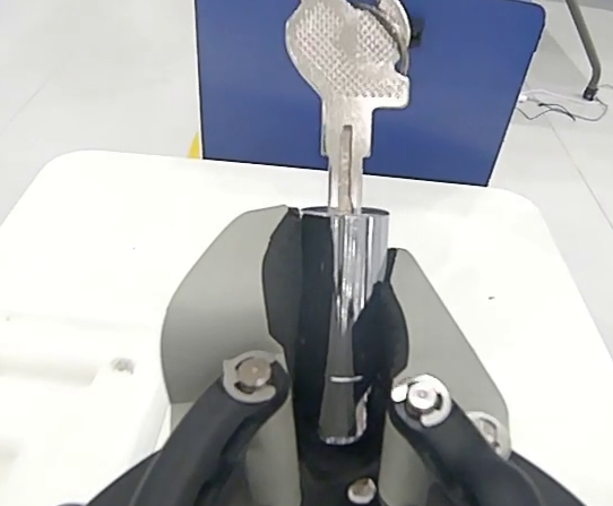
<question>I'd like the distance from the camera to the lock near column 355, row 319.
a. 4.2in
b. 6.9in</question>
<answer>a</answer>
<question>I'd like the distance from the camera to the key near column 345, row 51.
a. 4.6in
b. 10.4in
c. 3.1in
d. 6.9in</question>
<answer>a</answer>
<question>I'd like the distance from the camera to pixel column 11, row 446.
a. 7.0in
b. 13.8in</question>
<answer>b</answer>
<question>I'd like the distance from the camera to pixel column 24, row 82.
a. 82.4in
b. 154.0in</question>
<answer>a</answer>
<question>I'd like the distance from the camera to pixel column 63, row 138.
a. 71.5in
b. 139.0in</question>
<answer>a</answer>
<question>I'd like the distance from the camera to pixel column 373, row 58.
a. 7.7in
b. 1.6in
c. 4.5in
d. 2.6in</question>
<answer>c</answer>
